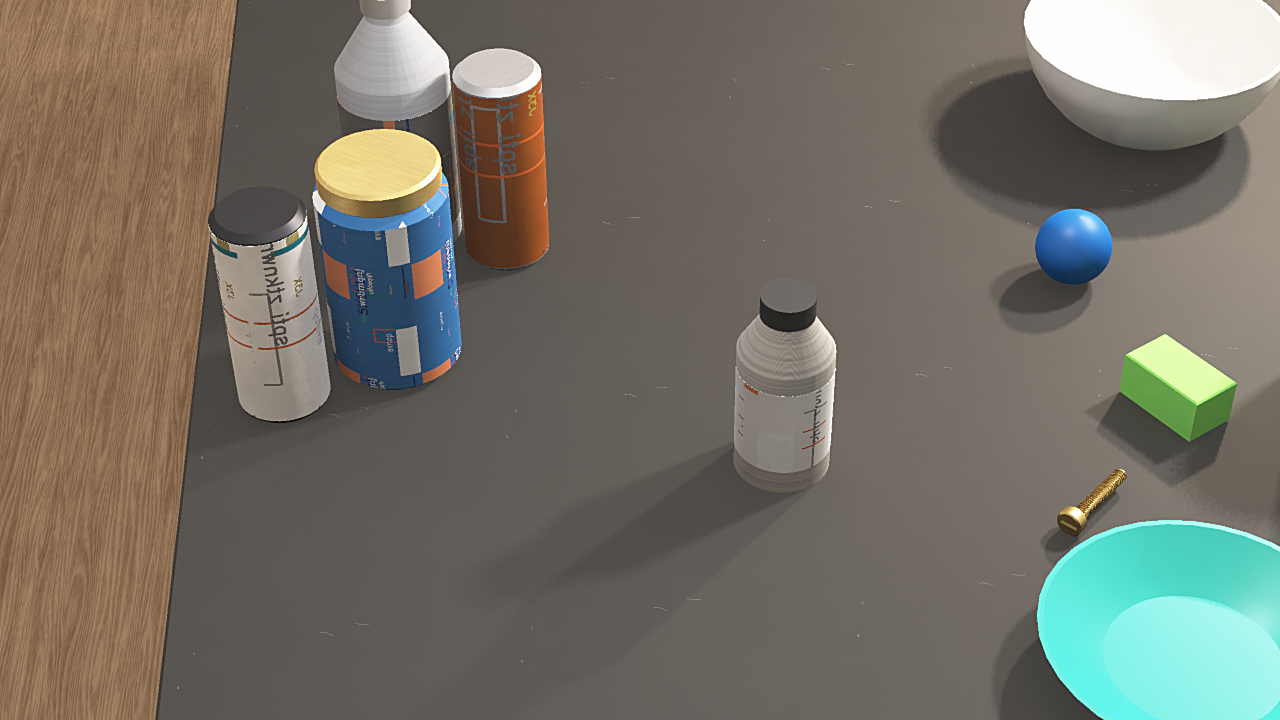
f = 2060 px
sensor-to-ball at pixel x=1073, y=246 distance (metres):
1.25
camera-to-bowl at pixel x=1154, y=65 distance (metres):
1.46
the can at pixel x=502, y=158 depth (from camera) (metres):
1.24
the point at x=745, y=375 compared to the point at x=452, y=61, nearer:
point at x=745, y=375
the point at x=548, y=86 or the point at x=331, y=238 farther away:
point at x=548, y=86
viewer distance to the point at x=1116, y=694 (metres):
1.01
spatial distance the bowl at pixel x=1154, y=65 to the ball at pixel x=1073, y=246 (metres):
0.27
the point at x=492, y=118 camera depth (metres):
1.22
